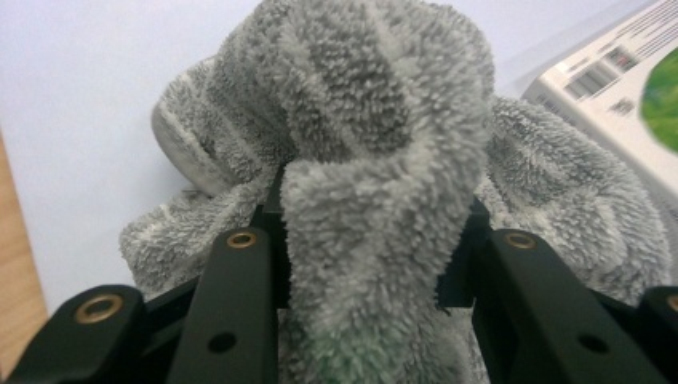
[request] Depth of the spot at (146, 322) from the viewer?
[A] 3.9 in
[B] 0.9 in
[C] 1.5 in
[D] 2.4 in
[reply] D
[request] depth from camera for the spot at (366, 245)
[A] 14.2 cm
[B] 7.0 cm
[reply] B
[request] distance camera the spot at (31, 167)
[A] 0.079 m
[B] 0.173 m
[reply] B
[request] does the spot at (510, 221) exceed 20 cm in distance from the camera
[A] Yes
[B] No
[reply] B
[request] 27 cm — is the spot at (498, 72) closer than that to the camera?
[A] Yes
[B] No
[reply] A
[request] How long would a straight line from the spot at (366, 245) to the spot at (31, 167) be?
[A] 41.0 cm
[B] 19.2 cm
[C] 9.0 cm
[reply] B
